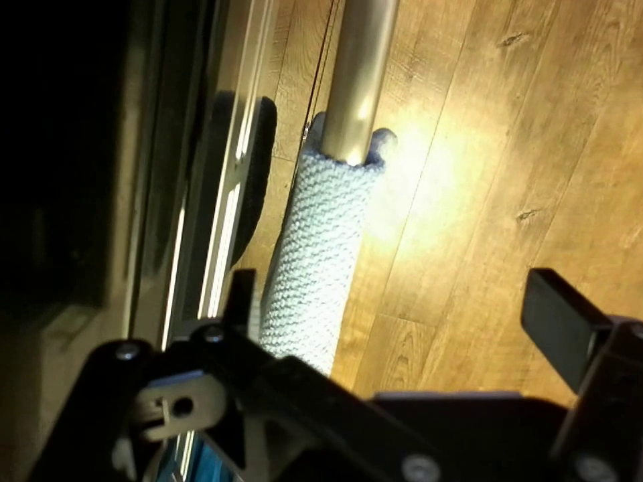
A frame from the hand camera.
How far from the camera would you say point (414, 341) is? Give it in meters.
Approximately 1.238 meters.
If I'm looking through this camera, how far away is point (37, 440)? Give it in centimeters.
It's about 22.1 centimeters away.
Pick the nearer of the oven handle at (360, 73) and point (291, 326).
Pretty sure it's the oven handle at (360, 73).
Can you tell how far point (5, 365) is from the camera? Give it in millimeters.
That's 208 millimeters.
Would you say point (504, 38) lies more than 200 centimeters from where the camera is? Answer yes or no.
no
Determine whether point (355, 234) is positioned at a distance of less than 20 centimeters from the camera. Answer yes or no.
no
